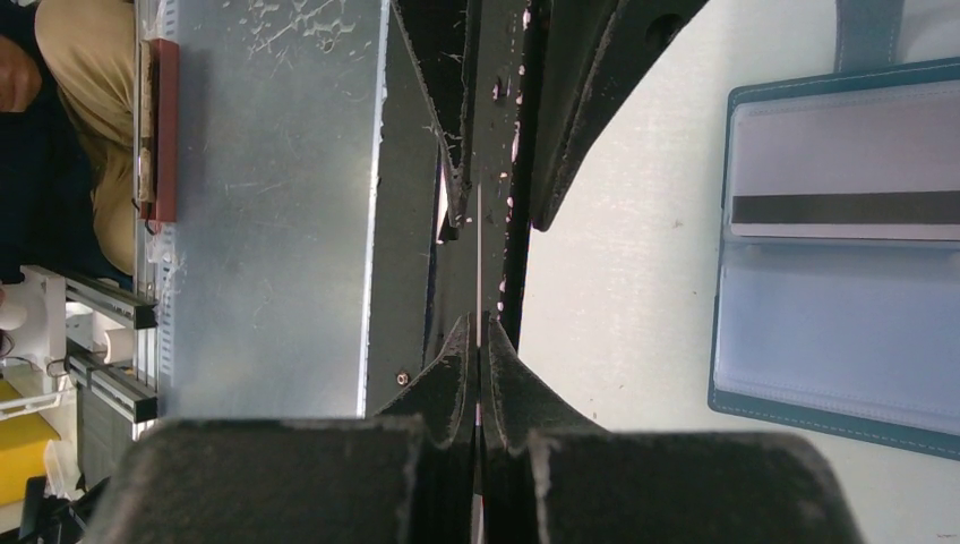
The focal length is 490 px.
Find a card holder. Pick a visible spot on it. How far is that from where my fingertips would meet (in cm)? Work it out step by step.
Where the fingertips would meet: at (478, 327), depth ≈ 14.9 cm
Card holder: at (838, 328), depth ≈ 20.7 cm
Ahead = object depth − fingertip depth = 20.7 − 14.9 = 5.8 cm
Right of the fingertips ≈ 15.3 cm
Down from the fingertips ≈ 0.7 cm
Total distance = √(ahead² + right² + down²) = √(5.8² + 15.3² + 0.7²) = 16.4 cm
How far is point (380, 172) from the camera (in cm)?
36.9
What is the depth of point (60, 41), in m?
0.612
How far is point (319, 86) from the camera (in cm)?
40.6
